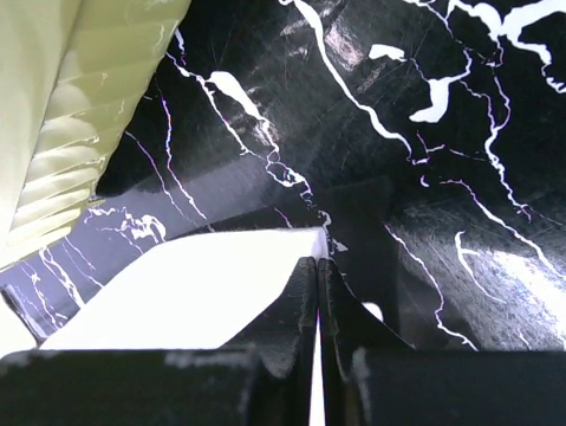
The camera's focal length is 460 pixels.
how far the spot at pixel (363, 77) from the spot at pixel (229, 257)
(in cm) Number only.
9
How far from the camera would you say the spot at pixel (102, 406) is (cm)? Number only.
3
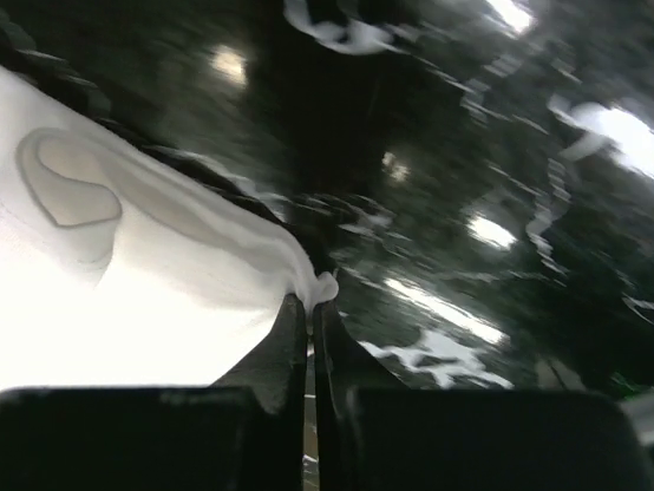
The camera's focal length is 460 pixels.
how far the spot at pixel (270, 14) from the spot at pixel (185, 64)
(in cm) Number only.
2
How far from the camera would you say the spot at pixel (636, 313) is (cm)? Number only.
16
